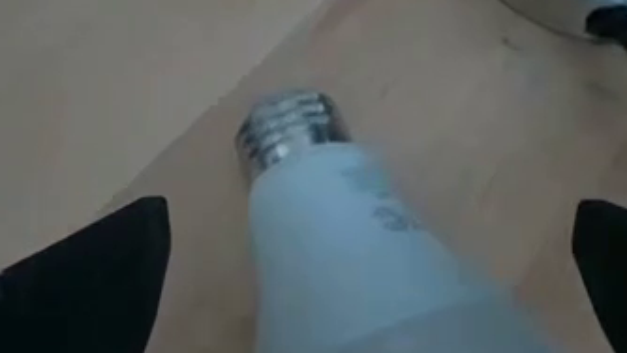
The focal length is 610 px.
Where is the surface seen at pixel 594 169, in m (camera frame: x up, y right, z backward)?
(0.002, 0.070, -0.152)

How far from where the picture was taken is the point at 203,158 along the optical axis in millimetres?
142

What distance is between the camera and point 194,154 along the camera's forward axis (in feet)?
0.465

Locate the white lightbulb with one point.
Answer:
(363,301)

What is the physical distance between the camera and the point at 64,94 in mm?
143

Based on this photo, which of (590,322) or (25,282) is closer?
(25,282)

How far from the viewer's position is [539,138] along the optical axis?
6.02 inches

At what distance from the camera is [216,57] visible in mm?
152

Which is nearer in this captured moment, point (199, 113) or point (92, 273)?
point (92, 273)

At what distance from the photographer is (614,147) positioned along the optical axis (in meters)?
0.155

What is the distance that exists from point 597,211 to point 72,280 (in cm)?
8.1

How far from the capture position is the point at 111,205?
0.139m

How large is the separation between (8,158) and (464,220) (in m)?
0.105

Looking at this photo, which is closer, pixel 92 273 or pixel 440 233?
pixel 92 273

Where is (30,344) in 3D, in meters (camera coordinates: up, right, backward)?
(-0.018, -0.031, -0.067)

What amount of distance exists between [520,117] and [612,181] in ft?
0.089

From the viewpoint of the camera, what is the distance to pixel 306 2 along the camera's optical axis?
160mm
